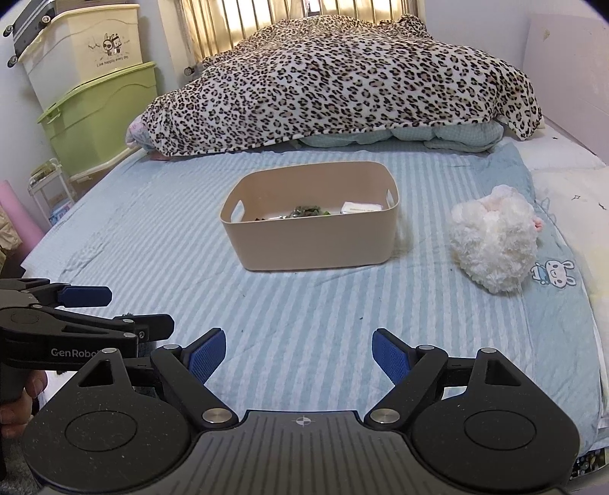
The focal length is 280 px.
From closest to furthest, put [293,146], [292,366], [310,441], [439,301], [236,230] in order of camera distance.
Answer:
[310,441]
[292,366]
[439,301]
[236,230]
[293,146]

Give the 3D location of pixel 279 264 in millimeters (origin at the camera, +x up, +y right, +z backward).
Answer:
(4, -42, -487)

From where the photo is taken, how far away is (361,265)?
0.484m

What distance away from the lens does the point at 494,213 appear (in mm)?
390

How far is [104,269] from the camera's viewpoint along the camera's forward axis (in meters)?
0.577

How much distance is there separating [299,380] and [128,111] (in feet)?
5.088

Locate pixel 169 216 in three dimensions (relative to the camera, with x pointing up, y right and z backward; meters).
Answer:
(0.135, -0.363, -0.695)

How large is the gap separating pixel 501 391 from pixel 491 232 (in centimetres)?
40.1

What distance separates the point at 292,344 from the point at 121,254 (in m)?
0.507

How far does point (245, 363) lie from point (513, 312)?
0.424 m

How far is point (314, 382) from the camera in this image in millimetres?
350

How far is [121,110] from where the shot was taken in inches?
42.64

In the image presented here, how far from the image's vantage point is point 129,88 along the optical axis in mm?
1080

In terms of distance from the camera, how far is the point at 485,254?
373mm

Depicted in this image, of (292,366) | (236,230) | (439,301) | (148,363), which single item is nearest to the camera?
(148,363)

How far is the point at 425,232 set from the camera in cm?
52.0

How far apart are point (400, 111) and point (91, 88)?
52.23 inches

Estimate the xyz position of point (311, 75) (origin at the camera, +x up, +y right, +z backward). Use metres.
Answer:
(0.578, 0.021, -0.719)

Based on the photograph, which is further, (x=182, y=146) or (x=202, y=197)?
(x=182, y=146)

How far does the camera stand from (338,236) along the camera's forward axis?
1.418 ft

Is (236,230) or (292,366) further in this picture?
(236,230)

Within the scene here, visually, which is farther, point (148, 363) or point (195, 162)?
point (195, 162)

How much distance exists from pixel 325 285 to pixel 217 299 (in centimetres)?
18.6
